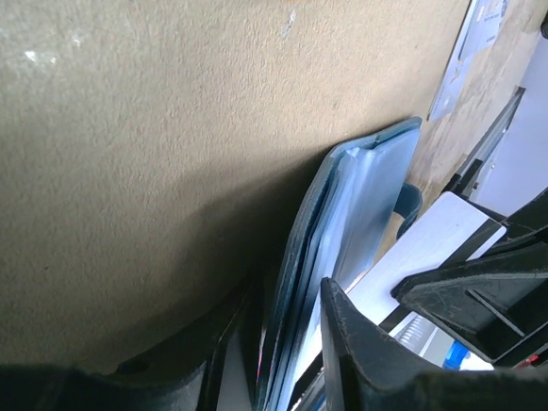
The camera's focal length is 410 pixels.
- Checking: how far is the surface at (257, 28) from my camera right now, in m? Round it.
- 0.10 m
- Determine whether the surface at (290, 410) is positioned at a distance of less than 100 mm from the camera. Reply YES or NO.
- NO
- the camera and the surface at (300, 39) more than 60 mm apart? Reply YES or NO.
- YES
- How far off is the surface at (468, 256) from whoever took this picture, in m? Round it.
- 0.18 m
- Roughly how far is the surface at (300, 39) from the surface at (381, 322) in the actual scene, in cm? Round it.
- 14 cm
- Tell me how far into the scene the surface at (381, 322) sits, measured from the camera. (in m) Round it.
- 0.19 m
